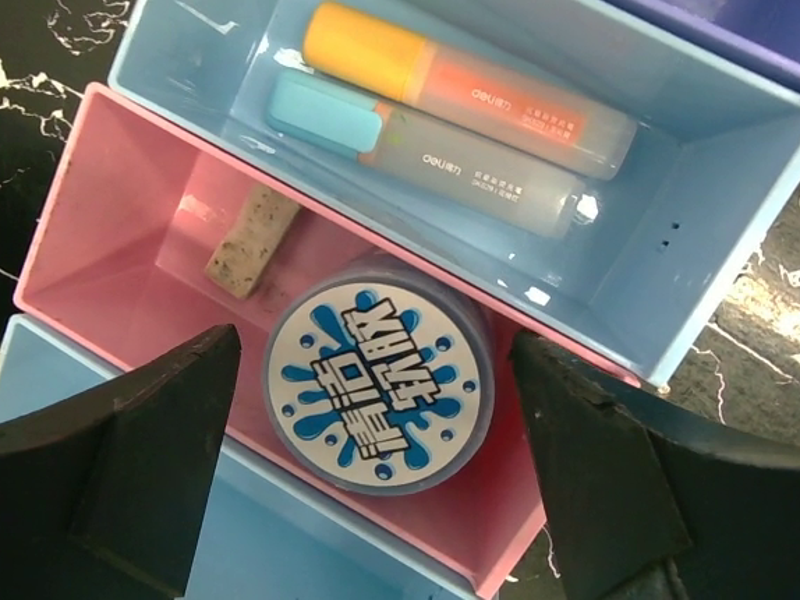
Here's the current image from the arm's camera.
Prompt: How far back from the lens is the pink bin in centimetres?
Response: 20.2

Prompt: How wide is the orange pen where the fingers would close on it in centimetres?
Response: 2.3

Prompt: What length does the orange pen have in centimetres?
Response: 11.7

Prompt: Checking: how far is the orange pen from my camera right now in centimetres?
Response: 18.3

